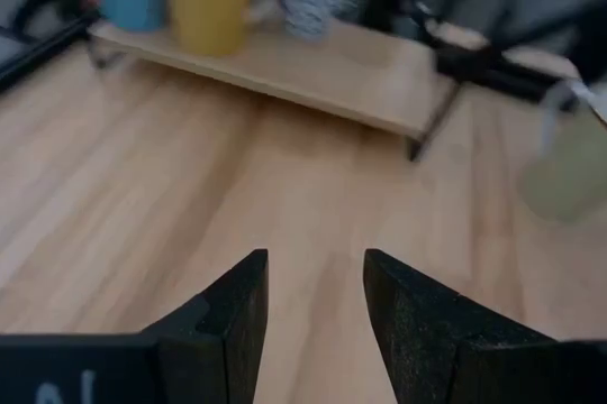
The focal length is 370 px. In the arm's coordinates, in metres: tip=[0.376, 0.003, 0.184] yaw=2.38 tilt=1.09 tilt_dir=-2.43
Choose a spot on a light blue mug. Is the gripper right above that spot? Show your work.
Light blue mug: pixel (129, 17)
Where the gripper would land: below the image
Error right in the image ≈ -0.177 m
Error up in the image ≈ 0.380 m
Image right, in the arm's axes = (cos(yaw), sin(yaw)) = (cos(2.38), sin(2.38)) = (-0.724, 0.690)
Image up, in the arm's axes = (-sin(yaw), cos(yaw)) = (-0.690, -0.724)
Move = error right * image right + error up * image up = -0.177 * (-0.724, 0.690) + 0.380 * (-0.690, -0.724) = (-0.134, -0.397) m
Target = tip + move = (0.376, 0.003) + (-0.134, -0.397) = (0.242, -0.394) m
Distance to move = sqrt((-0.134)^2 + (-0.397)^2) = 0.419 m
Lined up (within 0.02 m)? 0.419 >= 0.02, so no
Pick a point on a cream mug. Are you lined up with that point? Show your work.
Cream mug: pixel (589, 166)
Where the gripper would land: below the image
Error right in the image ≈ 0.303 m
Error up in the image ≈ 0.204 m
Image right, in the arm's axes = (cos(yaw), sin(yaw)) = (cos(2.38), sin(2.38)) = (-0.724, 0.690)
Image up, in the arm's axes = (-sin(yaw), cos(yaw)) = (-0.690, -0.724)
Move = error right * image right + error up * image up = 0.303 * (-0.724, 0.690) + 0.204 * (-0.690, -0.724) = (-0.360, 0.061) m
Target = tip + move = (0.376, 0.003) + (-0.360, 0.061) = (0.016, 0.064) m
Distance to move = sqrt((-0.360)^2 + 0.061^2) = 0.365 m
Lined up (within 0.02 m)? 0.365 >= 0.02, so no
